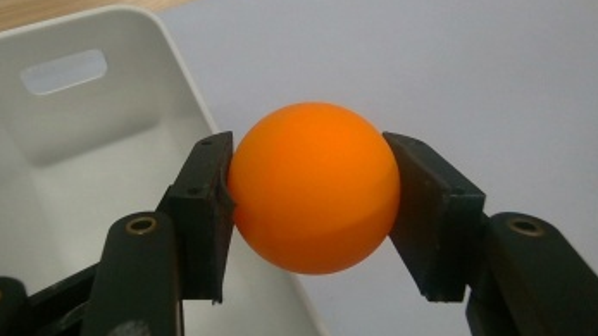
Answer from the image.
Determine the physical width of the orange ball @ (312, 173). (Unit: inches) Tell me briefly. Probably around 1.6in.
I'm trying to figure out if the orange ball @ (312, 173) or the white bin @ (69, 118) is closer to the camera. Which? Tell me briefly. I'd say the orange ball.
